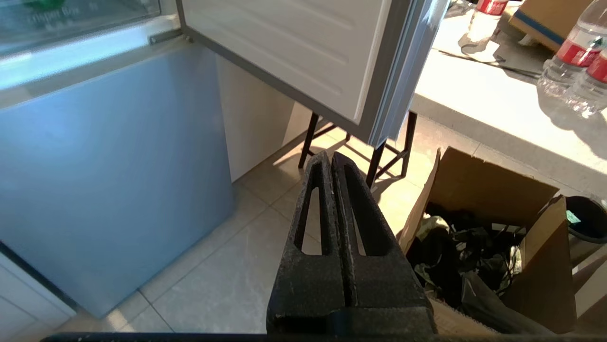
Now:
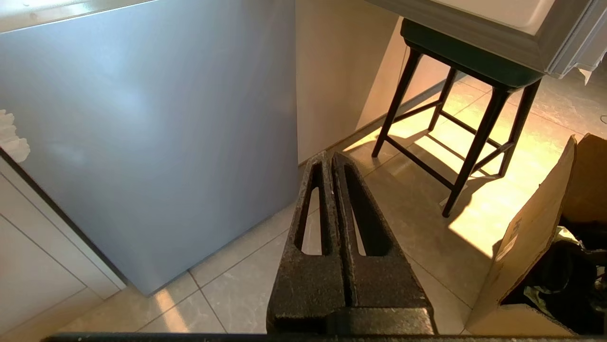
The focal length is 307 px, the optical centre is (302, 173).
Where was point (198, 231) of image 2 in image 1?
[145, 253]
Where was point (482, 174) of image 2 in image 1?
[388, 176]
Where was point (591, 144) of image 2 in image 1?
[451, 156]
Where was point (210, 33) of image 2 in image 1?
[145, 93]
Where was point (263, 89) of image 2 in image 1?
[195, 129]
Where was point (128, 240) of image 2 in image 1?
[80, 271]
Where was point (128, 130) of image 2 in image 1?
[77, 179]
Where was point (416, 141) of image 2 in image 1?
[336, 151]
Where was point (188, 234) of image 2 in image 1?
[135, 257]
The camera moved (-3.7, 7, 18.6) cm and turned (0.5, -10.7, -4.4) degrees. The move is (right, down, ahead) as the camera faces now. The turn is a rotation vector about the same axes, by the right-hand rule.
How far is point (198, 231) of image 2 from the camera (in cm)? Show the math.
Match in image 1: (145, 253)
Lens distortion: small
Corrected for the turn = (145, 253) rotated by (-0.5, 10.7, 4.4) degrees = (206, 241)
Parallax in y = 241 - 231 = 10 px
Pixels from centre = 241 - 173 = 68 px
Depth = (focal length · move down - pixels from centre · move ahead) / parallax = (307 · 7 - 68 · 18.6) / 10 = (2149 - 1264.8) / 10 = 884.2 / 10 = 88.4 cm
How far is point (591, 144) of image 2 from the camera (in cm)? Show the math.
Match in image 1: (451, 156)
Lens distortion: too large to triangulate
Depth by eye ≈ 85.1 cm
